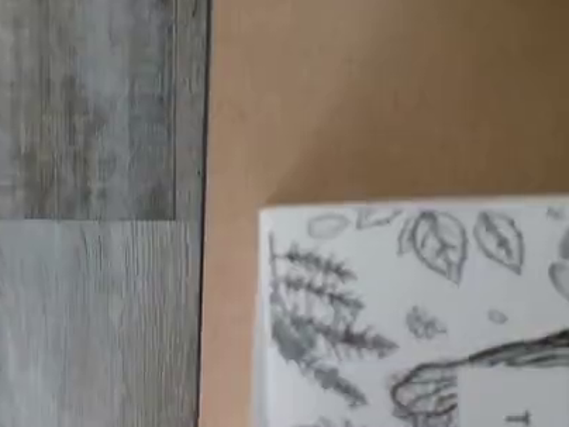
Prompt: Find out if the tan board at pixel 372,81 is farther than 16 centimeters from the camera
Yes or no?
Response: yes

Prompt: I need the actual distance from the tan board at pixel 372,81 to the spot at pixel 523,424, not the on-screen one.
Response: 19.9 centimeters

Prompt: Out of the spot at pixel 214,9 and the spot at pixel 110,38, which one is the farther away?
Response: the spot at pixel 110,38

Prompt: Where along the depth axis is the spot at pixel 496,2, counting from the camera?
Response: 29.7 centimeters

Prompt: Please tell me the depth of the spot at pixel 523,424 as seen from the camera.
Response: 11.0 centimeters

Prompt: Tell me how far it is between the spot at pixel 214,9 and the spot at pixel 542,143.
Response: 12.2 centimeters

